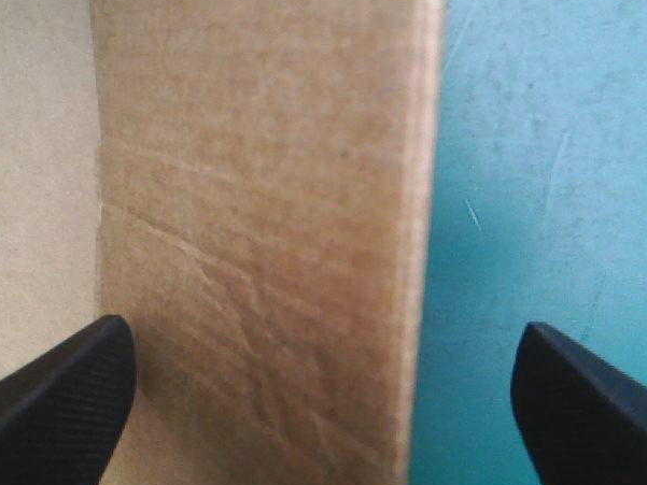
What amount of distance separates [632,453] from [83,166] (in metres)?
0.172

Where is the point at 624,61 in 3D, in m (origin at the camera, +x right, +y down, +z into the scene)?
(0.087, -0.052, 0.154)

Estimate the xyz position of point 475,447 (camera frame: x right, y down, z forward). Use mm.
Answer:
(53, 72, 191)

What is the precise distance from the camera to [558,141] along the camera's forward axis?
0.162 meters

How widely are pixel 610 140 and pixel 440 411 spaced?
0.104 metres

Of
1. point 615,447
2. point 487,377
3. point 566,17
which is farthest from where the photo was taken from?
point 487,377

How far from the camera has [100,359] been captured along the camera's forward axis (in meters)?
0.105

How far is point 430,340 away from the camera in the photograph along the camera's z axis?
18.4 cm

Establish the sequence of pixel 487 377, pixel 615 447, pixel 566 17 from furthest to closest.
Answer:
pixel 487 377 → pixel 566 17 → pixel 615 447

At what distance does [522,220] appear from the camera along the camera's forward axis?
16.9 centimetres

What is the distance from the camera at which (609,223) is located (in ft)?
0.543

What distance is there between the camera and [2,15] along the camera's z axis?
0.172 meters

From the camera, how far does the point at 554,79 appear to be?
15.7 cm

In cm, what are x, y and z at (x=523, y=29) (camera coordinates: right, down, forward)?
(5.9, -6.3, 15.5)

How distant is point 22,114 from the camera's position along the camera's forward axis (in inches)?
7.06

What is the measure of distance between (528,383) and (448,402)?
76 millimetres

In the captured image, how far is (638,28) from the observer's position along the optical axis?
15.1cm

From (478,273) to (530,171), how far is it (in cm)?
3.6

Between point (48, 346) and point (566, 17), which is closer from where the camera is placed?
point (566, 17)

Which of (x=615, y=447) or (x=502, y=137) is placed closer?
(x=615, y=447)

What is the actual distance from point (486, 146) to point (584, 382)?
8.8cm

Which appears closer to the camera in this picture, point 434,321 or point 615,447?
point 615,447

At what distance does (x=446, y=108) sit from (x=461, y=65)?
1.3cm
